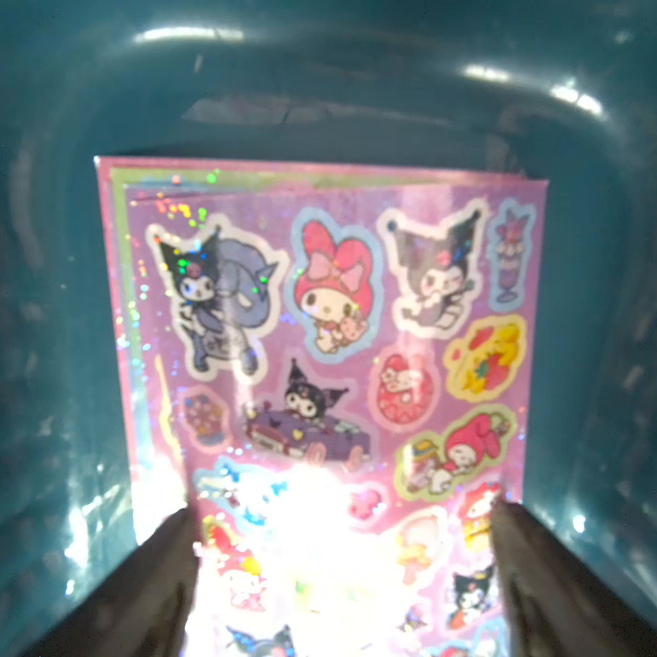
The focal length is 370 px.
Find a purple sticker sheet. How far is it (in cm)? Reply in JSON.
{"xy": [324, 324], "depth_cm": 7.4}
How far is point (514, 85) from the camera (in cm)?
7.2
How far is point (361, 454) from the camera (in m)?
0.083
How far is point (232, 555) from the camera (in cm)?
8.8
